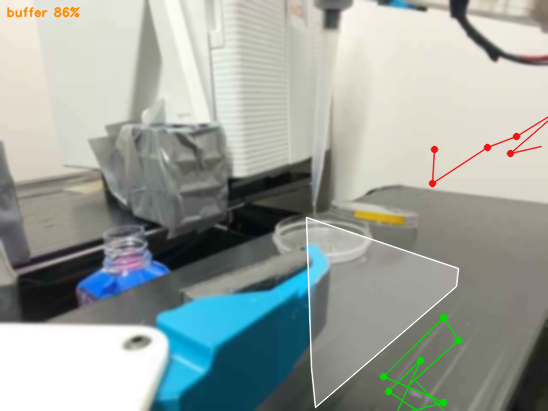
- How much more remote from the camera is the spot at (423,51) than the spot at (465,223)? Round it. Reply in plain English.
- 20 centimetres.
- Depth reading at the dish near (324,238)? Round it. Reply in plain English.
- Approximately 38 centimetres.
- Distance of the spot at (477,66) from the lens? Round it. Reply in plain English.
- I'd say 59 centimetres.
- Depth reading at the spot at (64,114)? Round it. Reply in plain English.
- It's 62 centimetres away.
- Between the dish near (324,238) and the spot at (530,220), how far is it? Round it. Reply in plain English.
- Roughly 24 centimetres in a straight line.
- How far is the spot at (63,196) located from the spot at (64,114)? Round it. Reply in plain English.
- About 13 centimetres, straight-line.
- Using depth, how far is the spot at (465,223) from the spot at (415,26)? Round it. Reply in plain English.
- Approximately 38 centimetres.
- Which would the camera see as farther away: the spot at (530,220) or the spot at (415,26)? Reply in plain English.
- The spot at (415,26), by depth.
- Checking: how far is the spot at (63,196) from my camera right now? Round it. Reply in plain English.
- That's 62 centimetres.
